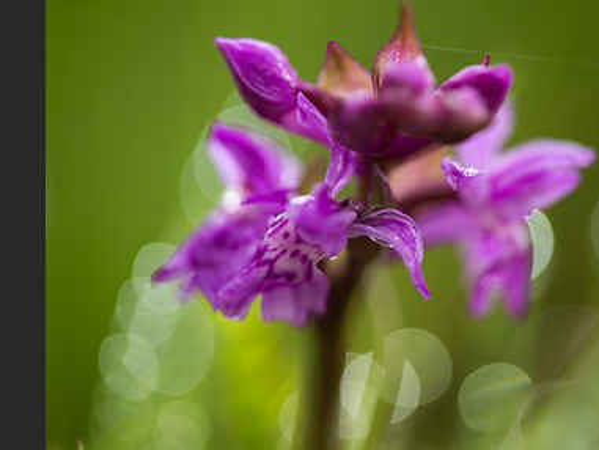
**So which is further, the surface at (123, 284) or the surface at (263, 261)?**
surface at (123, 284)

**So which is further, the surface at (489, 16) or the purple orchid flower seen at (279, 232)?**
surface at (489, 16)

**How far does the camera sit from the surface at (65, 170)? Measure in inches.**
4.4

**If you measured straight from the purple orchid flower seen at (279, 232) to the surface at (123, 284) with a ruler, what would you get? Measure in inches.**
1.3

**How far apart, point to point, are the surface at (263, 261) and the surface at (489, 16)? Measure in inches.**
1.4

